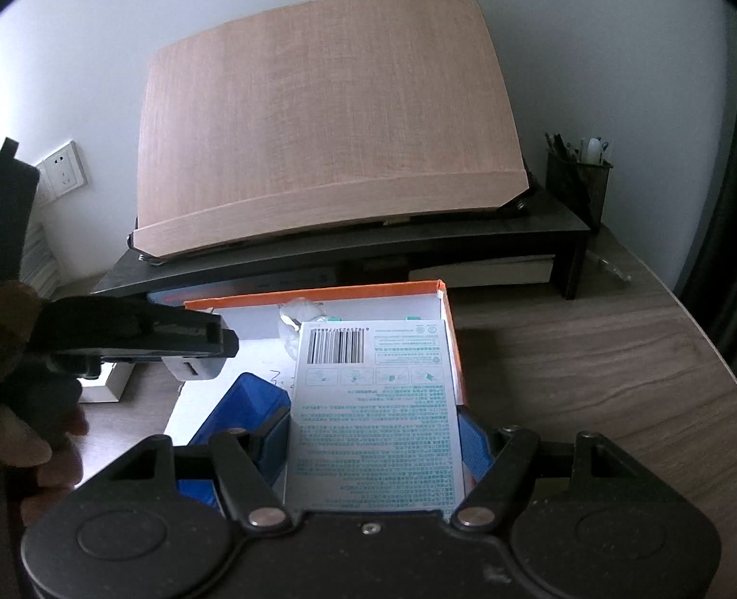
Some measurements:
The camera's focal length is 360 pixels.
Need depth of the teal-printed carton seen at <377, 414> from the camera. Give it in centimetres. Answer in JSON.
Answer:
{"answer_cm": 12.7}
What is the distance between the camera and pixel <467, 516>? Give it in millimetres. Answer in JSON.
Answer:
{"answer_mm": 53}
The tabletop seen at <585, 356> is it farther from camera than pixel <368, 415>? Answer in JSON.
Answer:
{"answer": true}
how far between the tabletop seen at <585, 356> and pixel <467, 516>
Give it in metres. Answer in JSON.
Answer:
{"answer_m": 0.256}
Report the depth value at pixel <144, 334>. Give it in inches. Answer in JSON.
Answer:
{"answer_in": 4.4}
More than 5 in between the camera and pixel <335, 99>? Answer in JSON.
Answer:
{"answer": true}
